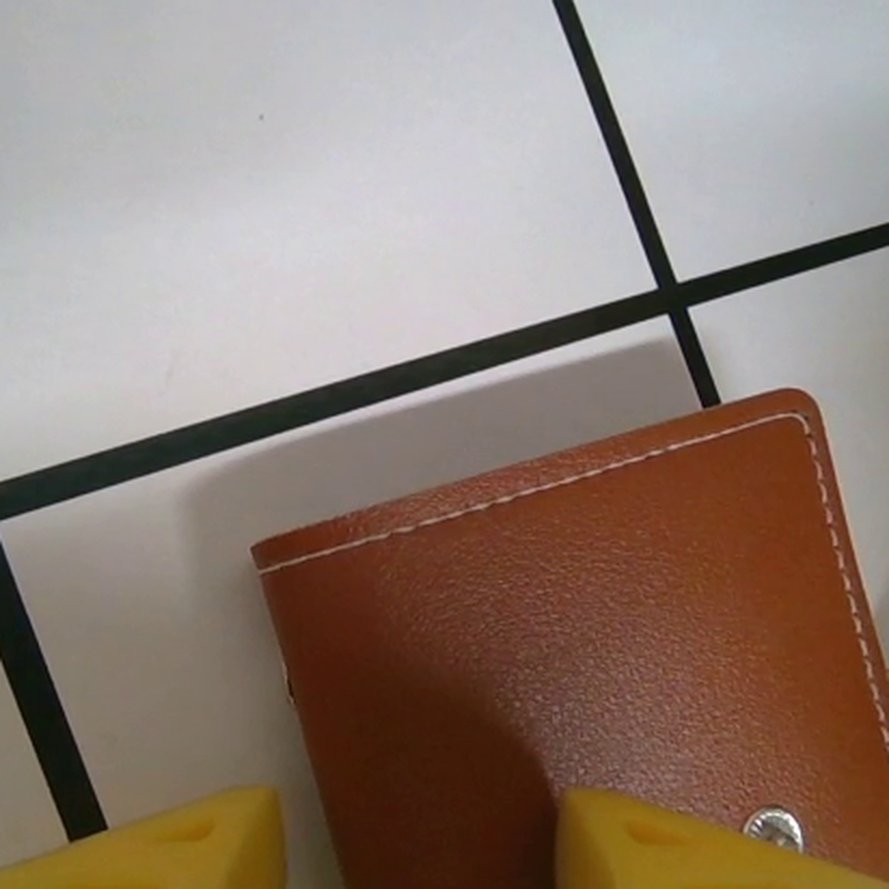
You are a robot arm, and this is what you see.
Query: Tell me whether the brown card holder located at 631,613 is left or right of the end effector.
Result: Right.
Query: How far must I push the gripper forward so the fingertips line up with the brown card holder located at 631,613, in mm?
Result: 16mm.
